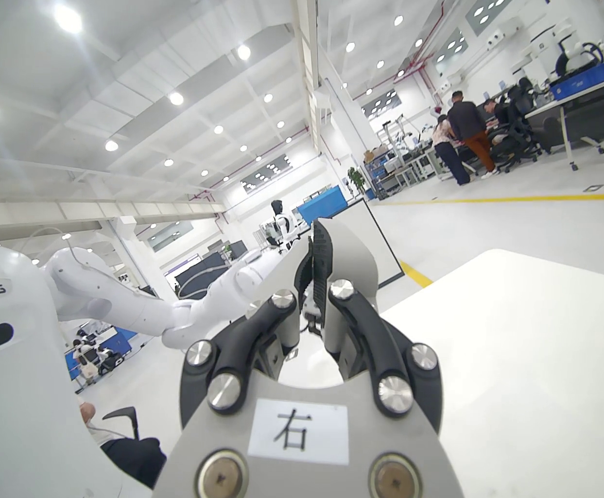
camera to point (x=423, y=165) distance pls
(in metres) about 6.20 m
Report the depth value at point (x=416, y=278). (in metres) about 2.26 m
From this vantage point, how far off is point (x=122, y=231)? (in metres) about 5.14 m
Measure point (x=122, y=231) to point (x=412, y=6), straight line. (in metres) about 7.74 m
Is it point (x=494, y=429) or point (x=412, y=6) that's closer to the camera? point (x=494, y=429)
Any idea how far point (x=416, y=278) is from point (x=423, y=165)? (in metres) about 5.24 m
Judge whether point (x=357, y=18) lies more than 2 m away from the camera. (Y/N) Y
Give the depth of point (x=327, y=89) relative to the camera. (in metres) about 4.75 m
